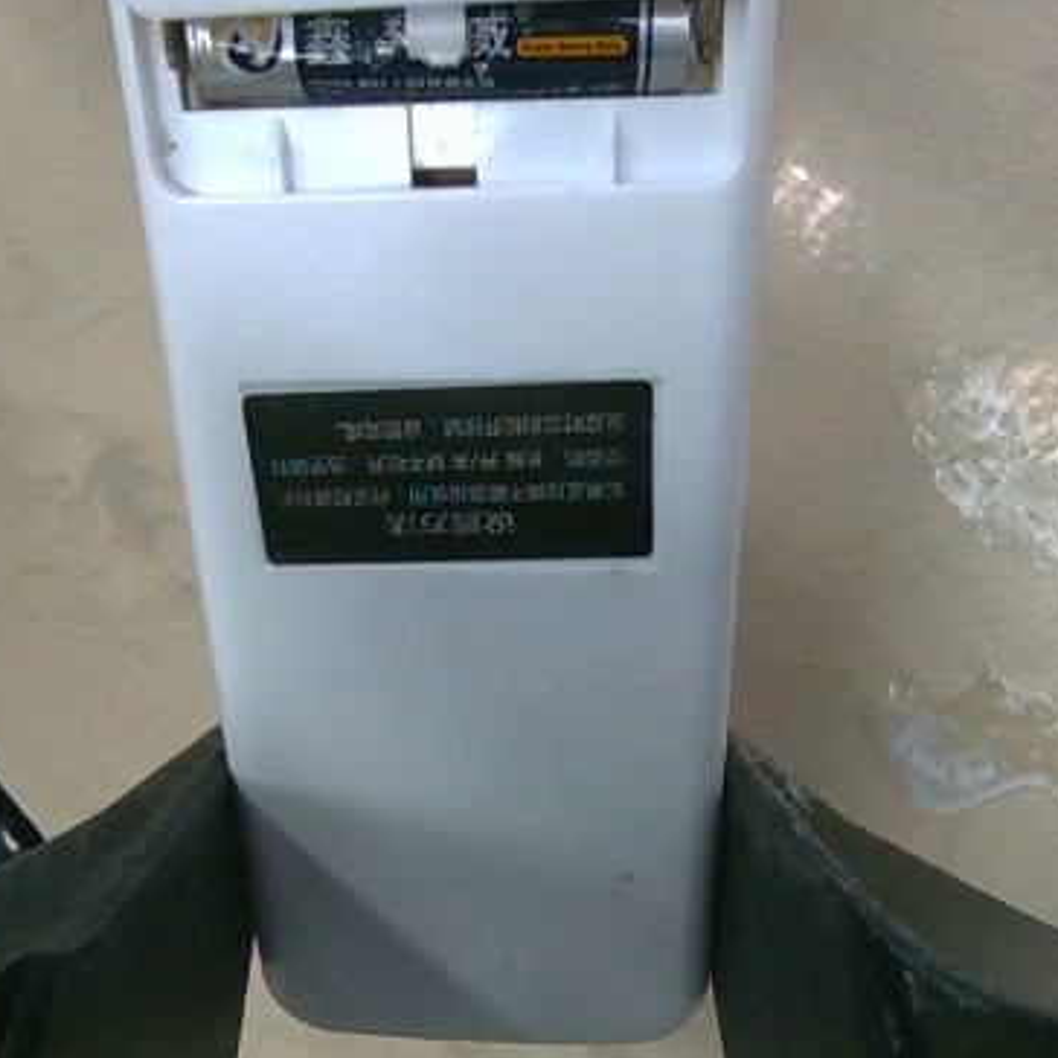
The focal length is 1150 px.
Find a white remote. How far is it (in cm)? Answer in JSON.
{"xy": [449, 687], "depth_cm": 11.5}
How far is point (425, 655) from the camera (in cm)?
11.3
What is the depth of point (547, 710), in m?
0.12
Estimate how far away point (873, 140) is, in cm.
18.1
